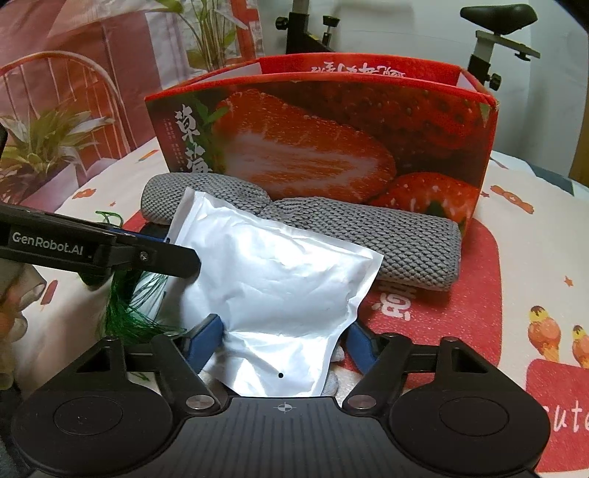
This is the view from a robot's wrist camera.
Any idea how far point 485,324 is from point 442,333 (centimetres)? about 3.7 centimetres
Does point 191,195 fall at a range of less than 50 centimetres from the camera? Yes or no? yes
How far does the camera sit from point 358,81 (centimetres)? about 13.4 centimetres
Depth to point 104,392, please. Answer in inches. about 2.0 inches
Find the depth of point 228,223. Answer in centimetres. about 17.2 centimetres
